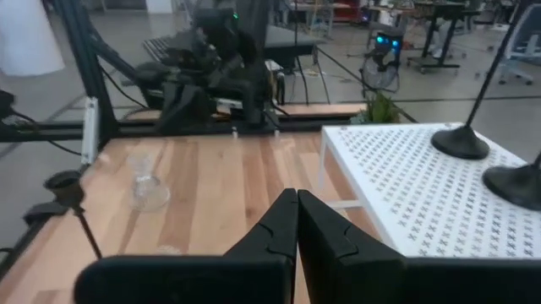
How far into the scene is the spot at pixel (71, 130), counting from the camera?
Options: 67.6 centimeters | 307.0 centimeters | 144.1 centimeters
67.6 centimeters
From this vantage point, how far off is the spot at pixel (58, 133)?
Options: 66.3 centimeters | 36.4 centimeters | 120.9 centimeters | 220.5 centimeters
66.3 centimeters
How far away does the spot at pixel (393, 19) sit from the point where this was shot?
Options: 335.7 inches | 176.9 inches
176.9 inches
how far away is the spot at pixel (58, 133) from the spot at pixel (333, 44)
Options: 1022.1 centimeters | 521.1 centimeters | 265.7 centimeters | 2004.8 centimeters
521.1 centimeters
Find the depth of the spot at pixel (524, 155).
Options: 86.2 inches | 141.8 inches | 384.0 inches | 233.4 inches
86.2 inches
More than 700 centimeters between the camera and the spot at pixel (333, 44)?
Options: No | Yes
No
